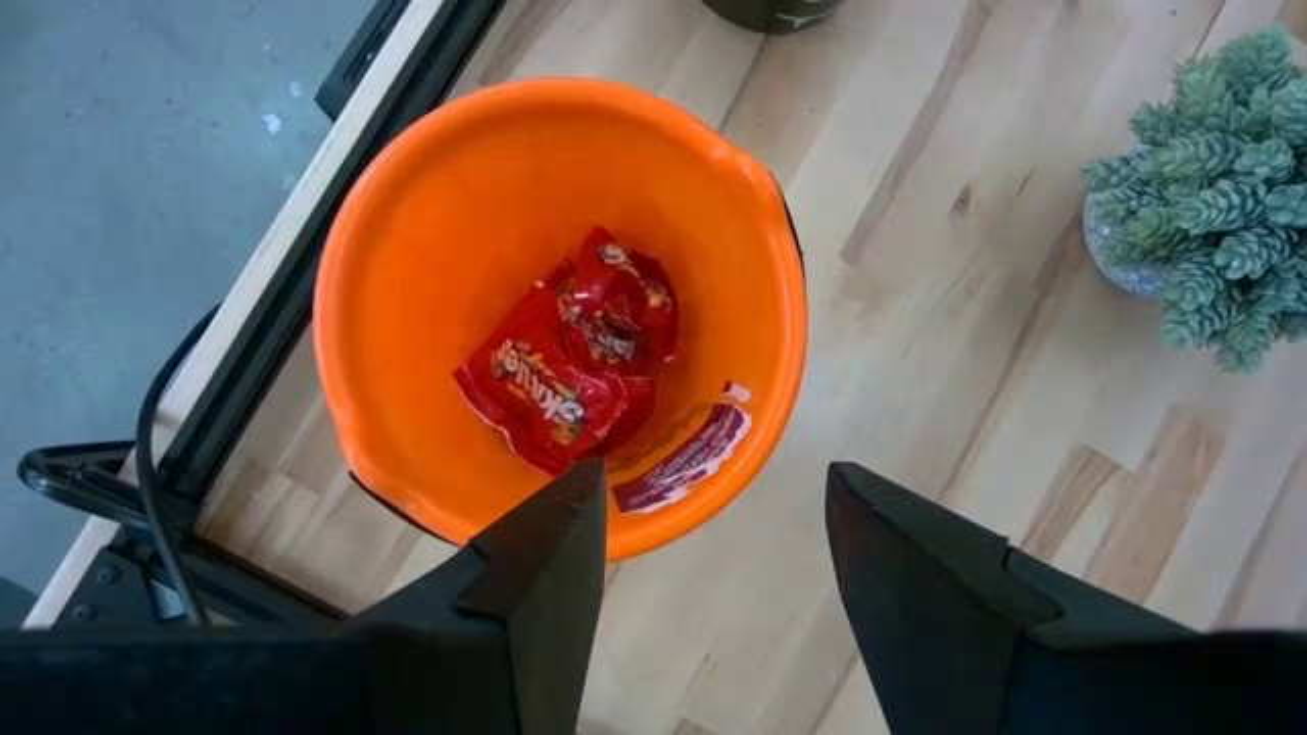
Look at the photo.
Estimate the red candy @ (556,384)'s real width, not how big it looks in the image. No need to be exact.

0.11 m

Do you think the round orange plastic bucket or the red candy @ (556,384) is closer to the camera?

The round orange plastic bucket

